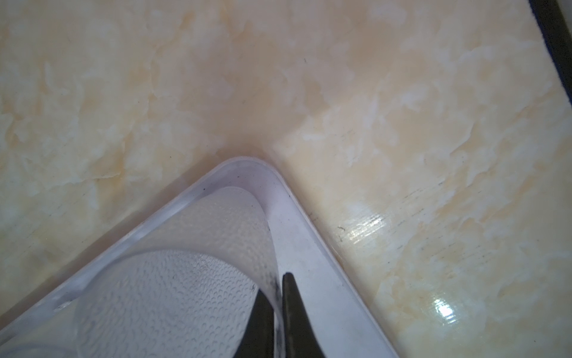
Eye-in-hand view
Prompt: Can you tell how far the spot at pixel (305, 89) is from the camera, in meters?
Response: The spot at pixel (305, 89) sits about 0.151 meters away.

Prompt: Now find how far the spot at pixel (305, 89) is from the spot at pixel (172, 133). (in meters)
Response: 0.111 meters

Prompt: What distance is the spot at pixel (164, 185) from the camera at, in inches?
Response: Roughly 6.8 inches.

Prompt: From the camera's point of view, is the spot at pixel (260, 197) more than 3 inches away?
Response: Yes.

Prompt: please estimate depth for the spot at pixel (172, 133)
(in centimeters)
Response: It's about 16.3 centimeters away.

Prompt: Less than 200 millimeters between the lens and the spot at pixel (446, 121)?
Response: Yes.

